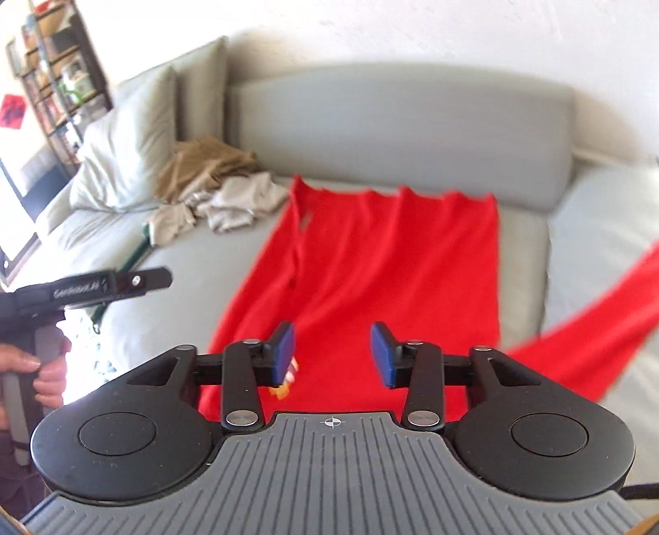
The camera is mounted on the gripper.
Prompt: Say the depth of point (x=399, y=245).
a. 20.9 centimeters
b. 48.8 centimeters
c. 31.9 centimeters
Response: b

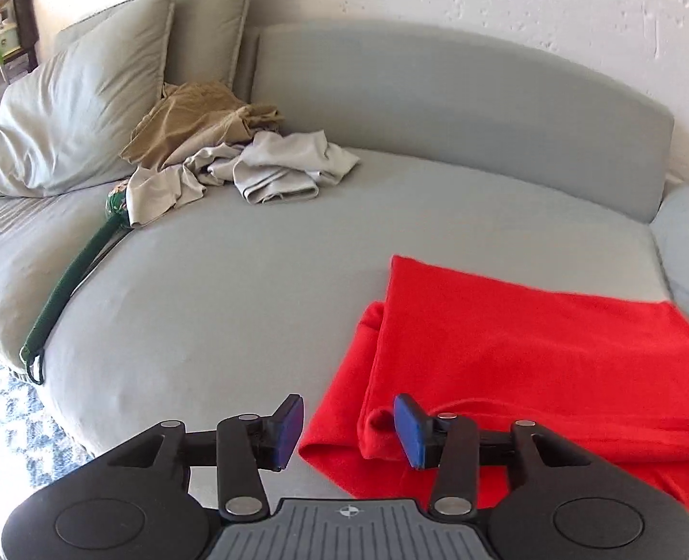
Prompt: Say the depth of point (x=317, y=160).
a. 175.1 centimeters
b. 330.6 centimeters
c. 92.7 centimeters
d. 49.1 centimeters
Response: d

